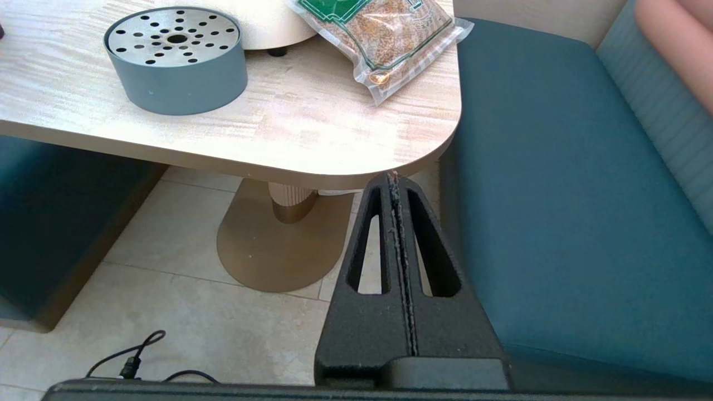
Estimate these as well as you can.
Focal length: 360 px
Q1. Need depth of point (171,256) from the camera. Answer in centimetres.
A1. 106.6

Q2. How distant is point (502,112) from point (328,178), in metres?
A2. 0.760

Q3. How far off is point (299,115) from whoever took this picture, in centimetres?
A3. 35.7

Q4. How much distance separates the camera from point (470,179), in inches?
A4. 30.3

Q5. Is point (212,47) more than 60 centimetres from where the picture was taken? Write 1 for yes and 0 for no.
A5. 0

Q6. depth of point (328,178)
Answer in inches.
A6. 12.2

